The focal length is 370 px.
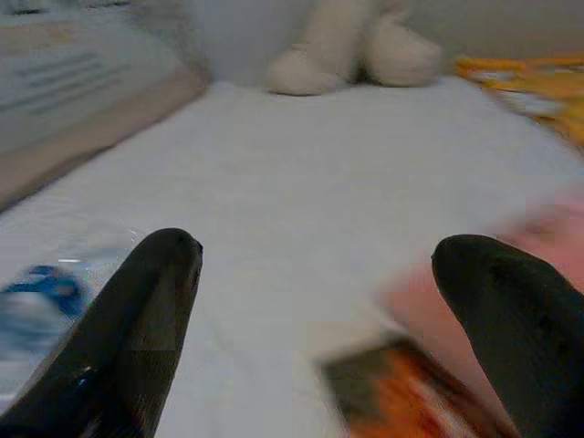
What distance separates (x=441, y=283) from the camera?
0.335 feet

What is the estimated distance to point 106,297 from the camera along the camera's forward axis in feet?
0.220

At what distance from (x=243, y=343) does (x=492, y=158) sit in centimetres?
47.1

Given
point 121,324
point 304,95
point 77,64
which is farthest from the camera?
point 304,95

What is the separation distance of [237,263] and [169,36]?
2.951 ft

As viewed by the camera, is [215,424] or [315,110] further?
[315,110]

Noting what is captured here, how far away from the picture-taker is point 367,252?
38.5 cm

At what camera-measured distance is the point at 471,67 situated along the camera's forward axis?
1.004m

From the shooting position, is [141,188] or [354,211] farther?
[141,188]

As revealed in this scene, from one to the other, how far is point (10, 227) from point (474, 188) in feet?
2.047

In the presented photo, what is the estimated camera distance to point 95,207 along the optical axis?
1.724 ft

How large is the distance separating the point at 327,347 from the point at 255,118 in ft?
2.137

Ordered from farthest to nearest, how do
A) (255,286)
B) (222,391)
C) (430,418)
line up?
1. (255,286)
2. (222,391)
3. (430,418)

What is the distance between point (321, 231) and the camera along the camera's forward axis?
1.401 ft

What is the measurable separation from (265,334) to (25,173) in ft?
1.672

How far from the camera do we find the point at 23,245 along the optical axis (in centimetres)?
45.2

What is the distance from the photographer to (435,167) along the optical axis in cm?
54.6

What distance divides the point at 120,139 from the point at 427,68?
0.759 meters

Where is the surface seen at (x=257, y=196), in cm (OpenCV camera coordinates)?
(-5.0, -2.9, 51.3)

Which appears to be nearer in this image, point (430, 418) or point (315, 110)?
point (430, 418)

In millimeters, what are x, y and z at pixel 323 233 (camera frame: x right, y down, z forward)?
(34, 18, 423)

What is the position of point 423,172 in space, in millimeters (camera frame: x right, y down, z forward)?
(189, -64, 534)

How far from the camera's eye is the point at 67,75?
705 mm
